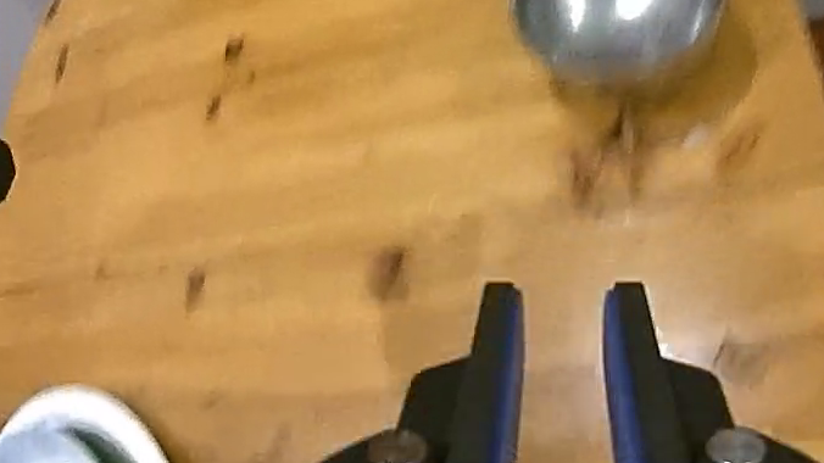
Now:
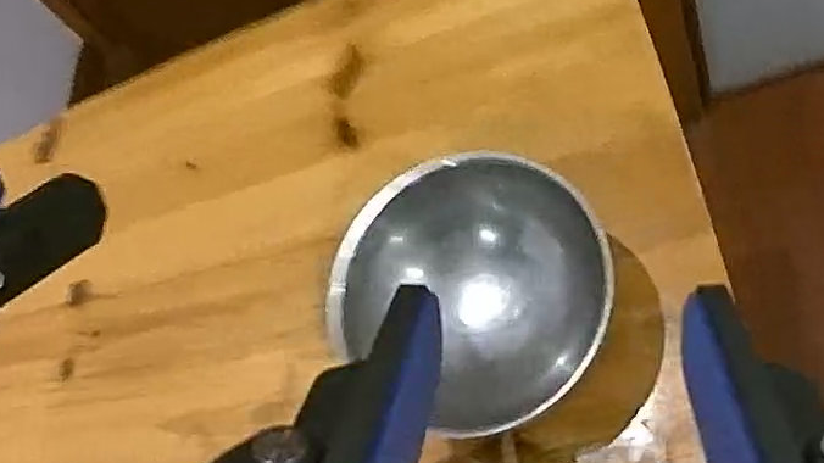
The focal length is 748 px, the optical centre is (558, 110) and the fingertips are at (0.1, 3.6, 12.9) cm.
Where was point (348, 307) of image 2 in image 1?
[520, 11]
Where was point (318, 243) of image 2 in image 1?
out of view
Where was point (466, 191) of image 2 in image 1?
out of view
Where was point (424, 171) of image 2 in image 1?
out of view
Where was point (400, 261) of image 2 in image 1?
out of view
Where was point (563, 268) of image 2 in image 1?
out of view
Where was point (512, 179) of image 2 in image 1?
out of view
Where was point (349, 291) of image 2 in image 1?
[520, 1]
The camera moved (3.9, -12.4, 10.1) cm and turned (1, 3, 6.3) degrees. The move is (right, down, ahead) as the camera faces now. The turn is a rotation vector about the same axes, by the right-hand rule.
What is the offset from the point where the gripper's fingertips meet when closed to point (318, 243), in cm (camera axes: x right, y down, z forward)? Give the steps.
Same point in image 1: out of view, so can't triangulate
Depth by eye ≈ 36.4 cm
Right of the camera ≈ -12.2 cm
Down from the camera ≈ 6.8 cm
From the fingertips = (right, down, depth) - fingertips = (-12.2, 6.8, 36.4) - (0.1, 3.6, 12.9) = (-12.3, 3.2, 23.5) cm
Would the fingertips close on that exact spot? no
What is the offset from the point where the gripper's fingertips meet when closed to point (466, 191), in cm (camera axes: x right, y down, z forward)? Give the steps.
Same point in image 1: out of view, so can't triangulate
Depth by eye ≈ 29.5 cm
Right of the camera = (x - centre x) · depth / focal length = (466 - 558) · 29.5 / 748 = -3.6 cm
Down from the camera = (y - centre y) · depth / focal length = (191 - 110) · 29.5 / 748 = 3.2 cm
From the fingertips = (right, down, depth) - fingertips = (-3.6, 3.2, 29.5) - (0.1, 3.6, 12.9) = (-3.7, -0.4, 16.6) cm
Would the fingertips close on that exact spot? no
